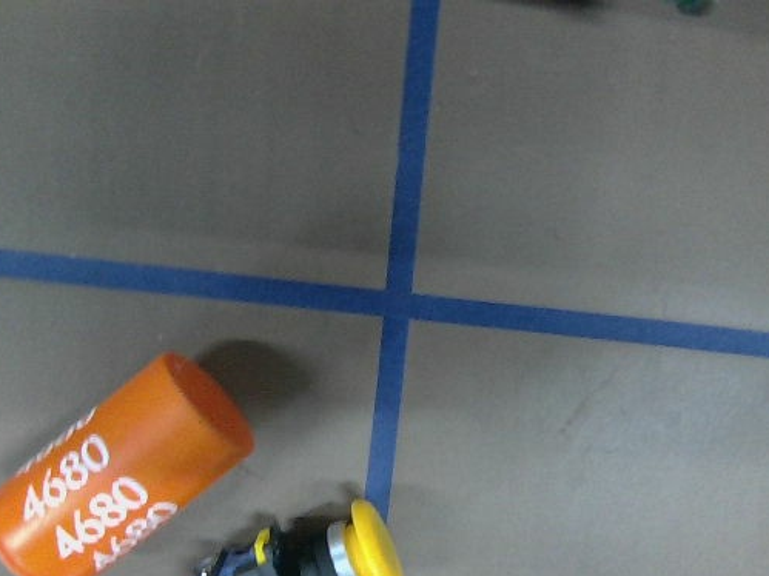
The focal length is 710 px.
Width-wise, the orange cylinder comes in at 4.3cm.
The picture puts the orange cylinder at a depth of 22.3cm.
